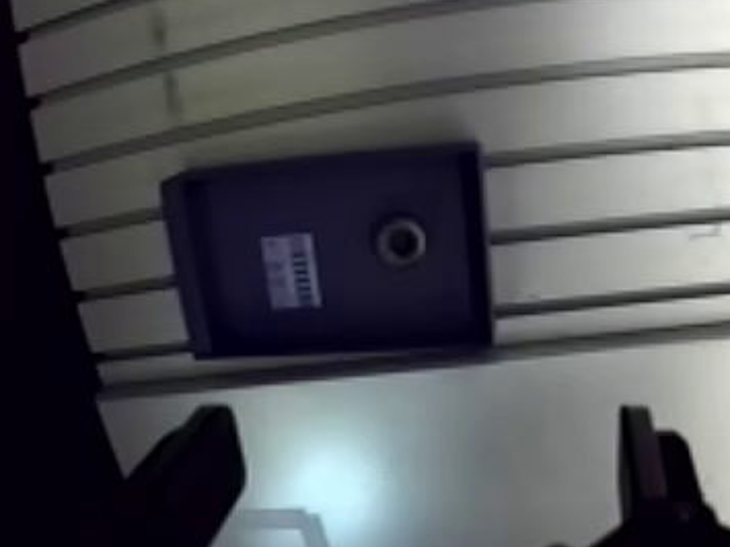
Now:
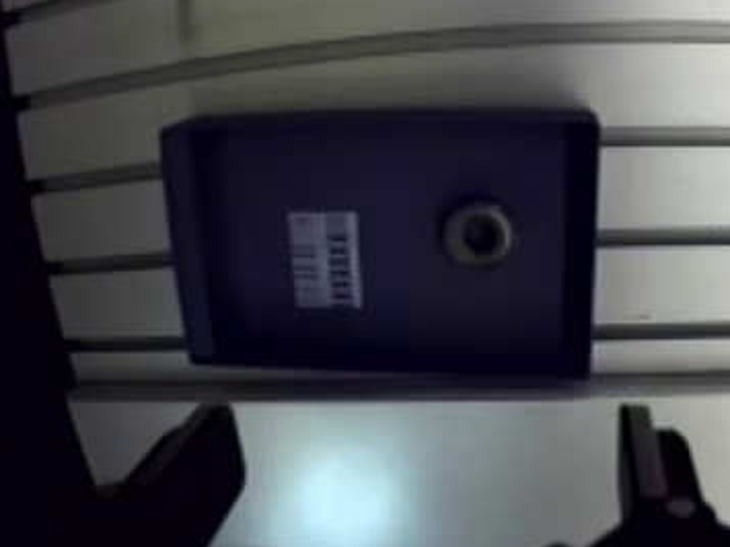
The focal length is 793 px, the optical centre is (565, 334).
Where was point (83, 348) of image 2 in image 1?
[108, 359]
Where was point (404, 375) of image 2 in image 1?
[358, 356]
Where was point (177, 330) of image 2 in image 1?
[183, 336]
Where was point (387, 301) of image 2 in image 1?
[340, 299]
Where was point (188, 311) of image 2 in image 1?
[190, 320]
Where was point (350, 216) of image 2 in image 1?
[307, 237]
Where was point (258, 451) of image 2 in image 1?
[252, 430]
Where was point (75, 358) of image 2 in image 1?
[101, 368]
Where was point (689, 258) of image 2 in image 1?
[567, 246]
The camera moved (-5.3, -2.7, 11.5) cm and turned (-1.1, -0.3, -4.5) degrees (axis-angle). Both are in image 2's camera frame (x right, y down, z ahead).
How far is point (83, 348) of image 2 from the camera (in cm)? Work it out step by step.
In image 1: (108, 359)
Lens distortion: too large to triangulate
Estimated depth: about 41.6 cm
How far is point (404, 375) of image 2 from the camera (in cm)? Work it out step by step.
In image 1: (358, 356)
Lens distortion: small
With the camera's turn undone = (358, 356) rotated by (1.1, 0.3, 4.5) degrees = (362, 325)
Parallax in y = 325 - 375 = -50 px
Pixels from centre = 325 - 334 = -9 px
Depth = (focal length * move down - pixels from centre * move ahead) / parallax = (793 * (-2.7) - (-9) * 11.5) / (-50) = (-2141.1 - (-103.5)) / (-50) = -2037.6 / (-50) = 40.8 cm
